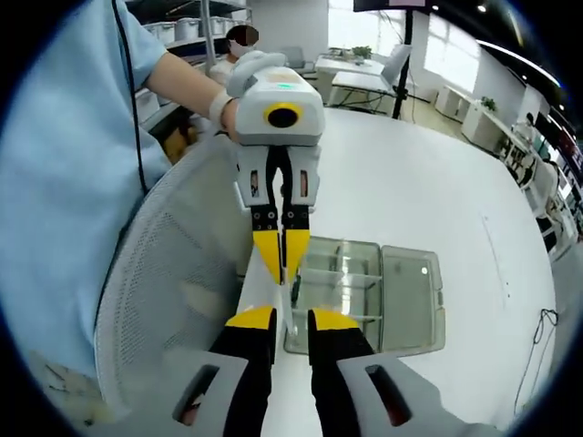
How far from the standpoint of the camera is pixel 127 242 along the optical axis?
0.537 feet

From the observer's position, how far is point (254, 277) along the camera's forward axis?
28.5cm

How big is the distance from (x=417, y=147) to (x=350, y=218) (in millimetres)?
419

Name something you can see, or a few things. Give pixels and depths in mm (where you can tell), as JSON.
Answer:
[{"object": "divider", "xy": [289, 305]}, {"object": "box", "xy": [412, 295], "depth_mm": 229}]

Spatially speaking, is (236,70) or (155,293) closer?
(236,70)

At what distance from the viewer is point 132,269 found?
0.540ft

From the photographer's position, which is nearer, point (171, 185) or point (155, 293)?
point (155, 293)

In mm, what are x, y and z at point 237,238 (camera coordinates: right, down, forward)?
(-98, 29, 335)

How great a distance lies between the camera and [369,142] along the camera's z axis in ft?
1.647

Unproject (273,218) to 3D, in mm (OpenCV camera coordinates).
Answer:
(-15, -3, 159)

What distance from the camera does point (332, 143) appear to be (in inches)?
19.52

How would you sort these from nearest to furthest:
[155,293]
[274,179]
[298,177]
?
[298,177] < [155,293] < [274,179]

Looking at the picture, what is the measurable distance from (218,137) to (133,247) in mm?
212

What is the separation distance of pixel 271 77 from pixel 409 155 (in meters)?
0.520

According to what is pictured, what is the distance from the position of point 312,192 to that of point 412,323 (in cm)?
22.8

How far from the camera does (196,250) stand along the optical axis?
0.278 metres

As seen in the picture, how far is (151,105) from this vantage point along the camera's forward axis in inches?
37.48

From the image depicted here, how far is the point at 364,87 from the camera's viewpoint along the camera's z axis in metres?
0.602
